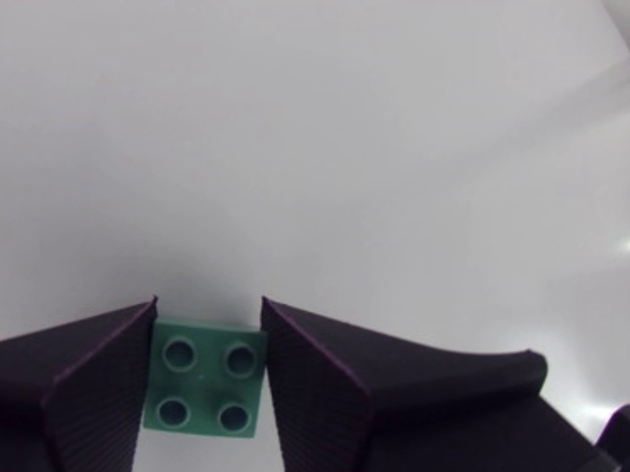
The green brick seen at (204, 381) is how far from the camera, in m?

Its depth is about 0.093 m.

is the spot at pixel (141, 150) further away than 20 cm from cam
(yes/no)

No.

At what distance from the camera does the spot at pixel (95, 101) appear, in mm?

Approximately 106 mm.

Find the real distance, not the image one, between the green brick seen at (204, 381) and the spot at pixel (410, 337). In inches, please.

My estimate is 3.2 in.

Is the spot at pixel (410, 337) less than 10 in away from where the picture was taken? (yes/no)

Yes.

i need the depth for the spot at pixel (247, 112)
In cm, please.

I'd estimate 12.7 cm.

